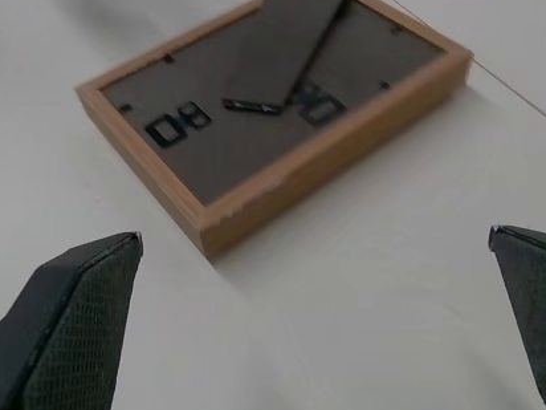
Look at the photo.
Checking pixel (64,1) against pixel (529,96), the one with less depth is pixel (529,96).
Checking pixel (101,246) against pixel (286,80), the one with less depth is pixel (101,246).
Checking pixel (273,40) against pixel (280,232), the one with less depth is pixel (280,232).
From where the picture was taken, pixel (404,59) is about 0.253 m away.
